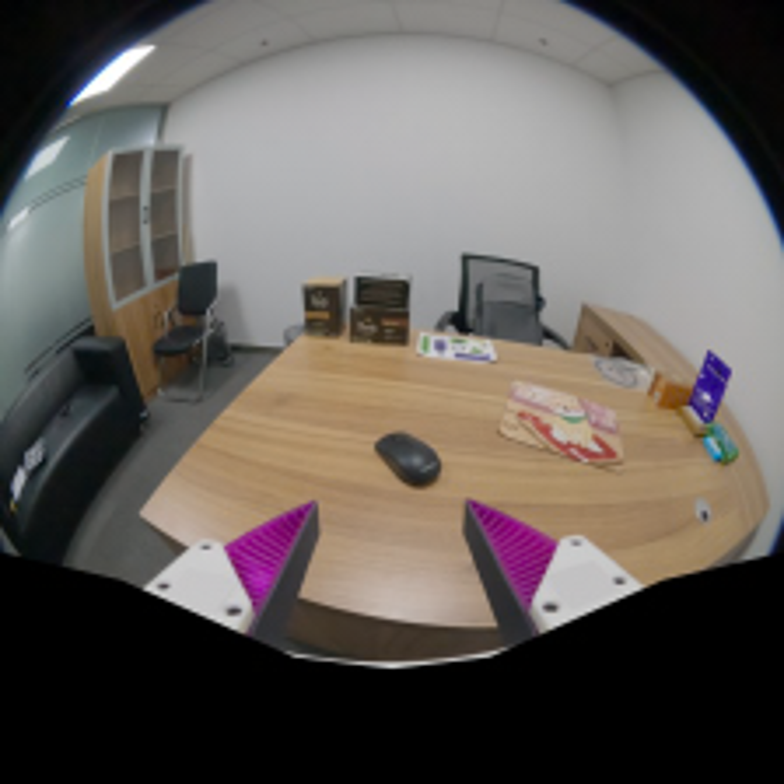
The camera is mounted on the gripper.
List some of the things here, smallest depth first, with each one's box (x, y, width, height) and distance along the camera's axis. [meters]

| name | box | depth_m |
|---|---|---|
| black computer mouse | [374, 430, 67, 56] | 0.415 |
| brown cardboard box | [354, 273, 56, 35] | 0.712 |
| brown cardboard box | [304, 276, 42, 60] | 0.743 |
| brown cardboard box | [350, 308, 60, 38] | 0.745 |
| black mesh office chair | [434, 256, 136, 94] | 1.321 |
| black mesh office chair | [154, 259, 77, 143] | 1.713 |

